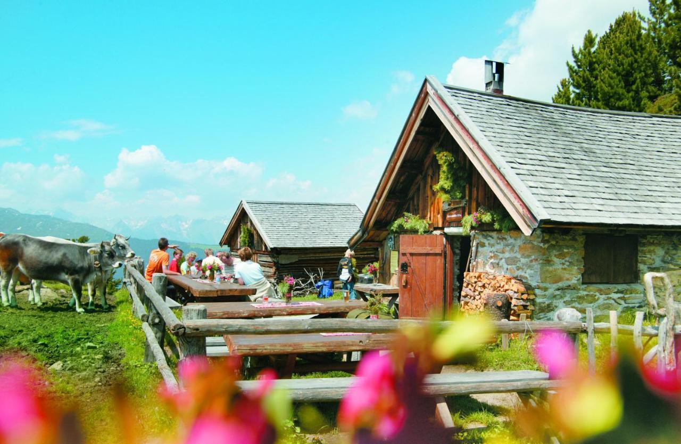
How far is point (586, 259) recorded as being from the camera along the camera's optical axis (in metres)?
8.72

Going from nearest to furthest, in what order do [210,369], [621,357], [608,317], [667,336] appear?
[210,369], [621,357], [667,336], [608,317]

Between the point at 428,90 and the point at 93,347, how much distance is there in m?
7.75

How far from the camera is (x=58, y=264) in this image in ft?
34.7

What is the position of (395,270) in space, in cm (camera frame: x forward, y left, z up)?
(1288, -142, -127)

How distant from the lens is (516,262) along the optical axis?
28.9 feet

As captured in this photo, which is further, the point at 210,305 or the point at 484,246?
the point at 484,246

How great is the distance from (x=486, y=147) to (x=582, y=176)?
198cm

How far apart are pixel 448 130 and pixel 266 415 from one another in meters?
10.6

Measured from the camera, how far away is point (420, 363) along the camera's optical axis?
2.44 ft

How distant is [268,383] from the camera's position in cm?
82

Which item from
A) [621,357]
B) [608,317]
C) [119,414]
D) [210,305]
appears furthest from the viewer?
[608,317]

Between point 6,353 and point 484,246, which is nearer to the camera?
point 6,353

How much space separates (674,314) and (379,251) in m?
9.09

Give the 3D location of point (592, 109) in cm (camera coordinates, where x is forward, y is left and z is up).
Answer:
(1295, -662, 294)

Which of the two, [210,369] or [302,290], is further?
[302,290]

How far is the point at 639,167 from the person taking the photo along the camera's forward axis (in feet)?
33.2

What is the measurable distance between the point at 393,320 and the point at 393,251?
8.84m

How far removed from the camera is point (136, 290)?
34.7ft

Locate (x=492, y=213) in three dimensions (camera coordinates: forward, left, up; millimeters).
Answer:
(9203, -2844, 164)

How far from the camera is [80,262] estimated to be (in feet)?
35.5

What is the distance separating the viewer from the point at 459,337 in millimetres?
643

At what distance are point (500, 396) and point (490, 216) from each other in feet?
12.7
